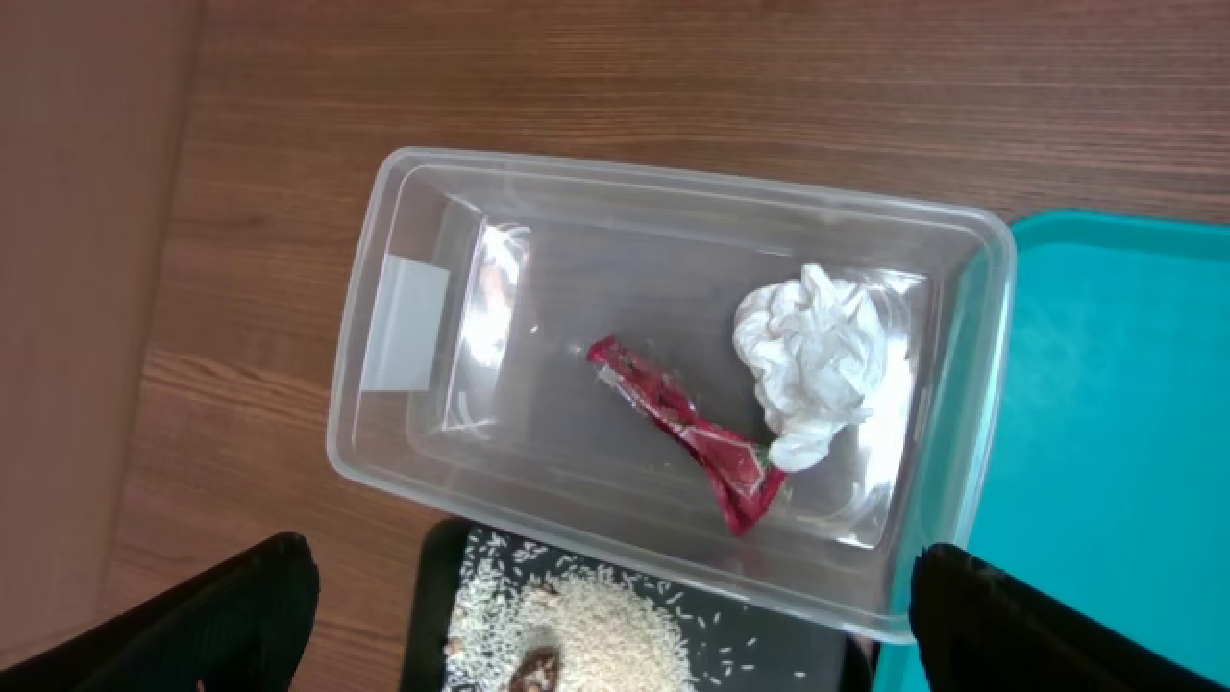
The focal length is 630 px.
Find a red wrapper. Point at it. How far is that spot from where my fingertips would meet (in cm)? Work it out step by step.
Where the fingertips would meet: at (611, 569), depth ≈ 9.5 cm
Red wrapper: at (744, 479), depth ≈ 35.3 cm
Forward = object depth − fingertip depth = 35.3 − 9.5 = 25.8 cm
Right of the fingertips ≈ 7.3 cm
Down from the fingertips ≈ 4.1 cm
Straight-line distance = √(forward² + right² + down²) = √(25.8² + 7.3² + 4.1²) = 27.1 cm
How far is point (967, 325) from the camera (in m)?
0.297
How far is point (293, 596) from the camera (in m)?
0.089
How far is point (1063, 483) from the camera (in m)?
0.328
